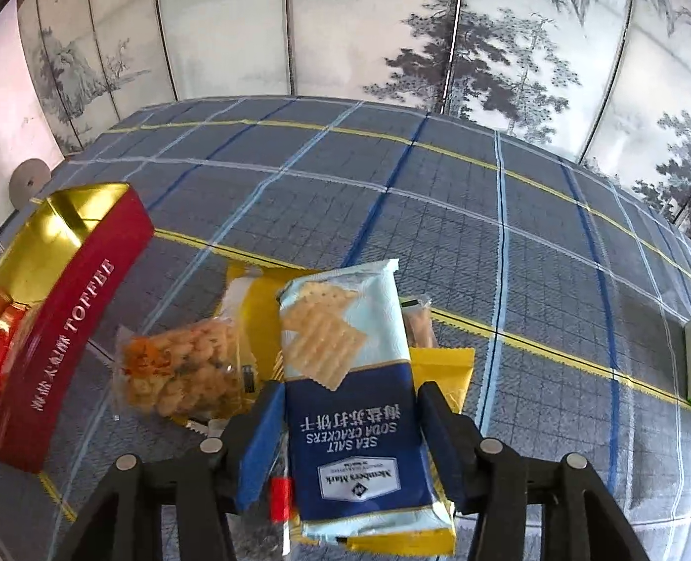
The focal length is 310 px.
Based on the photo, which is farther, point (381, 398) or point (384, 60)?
point (384, 60)

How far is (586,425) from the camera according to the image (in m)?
0.12

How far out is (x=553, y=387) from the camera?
0.466 feet

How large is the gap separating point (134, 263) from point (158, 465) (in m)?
0.19

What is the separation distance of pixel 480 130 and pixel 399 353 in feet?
1.27

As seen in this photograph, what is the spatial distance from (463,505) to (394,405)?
0.05 meters

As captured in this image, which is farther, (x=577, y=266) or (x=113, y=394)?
(x=577, y=266)

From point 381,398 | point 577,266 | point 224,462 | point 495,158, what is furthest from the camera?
point 495,158

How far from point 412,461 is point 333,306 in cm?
7.1

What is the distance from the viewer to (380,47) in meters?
0.67

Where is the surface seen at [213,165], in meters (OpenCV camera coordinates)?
(-0.140, -0.126, 0.288)

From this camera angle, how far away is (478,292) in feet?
0.61

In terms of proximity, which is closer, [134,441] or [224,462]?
[224,462]

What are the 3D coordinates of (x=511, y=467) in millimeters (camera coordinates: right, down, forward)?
(43, 47, 59)

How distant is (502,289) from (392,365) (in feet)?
0.39

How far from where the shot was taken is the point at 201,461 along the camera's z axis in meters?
0.06

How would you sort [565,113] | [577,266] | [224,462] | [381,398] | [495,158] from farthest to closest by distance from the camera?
[565,113], [495,158], [577,266], [381,398], [224,462]

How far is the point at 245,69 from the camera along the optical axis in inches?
32.15

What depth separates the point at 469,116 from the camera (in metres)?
0.74

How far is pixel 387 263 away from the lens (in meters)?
0.14

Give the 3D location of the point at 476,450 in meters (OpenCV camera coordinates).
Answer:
(0.036, 0.046, 0.068)

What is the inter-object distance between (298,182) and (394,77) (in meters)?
0.71

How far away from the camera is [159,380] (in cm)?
11.5
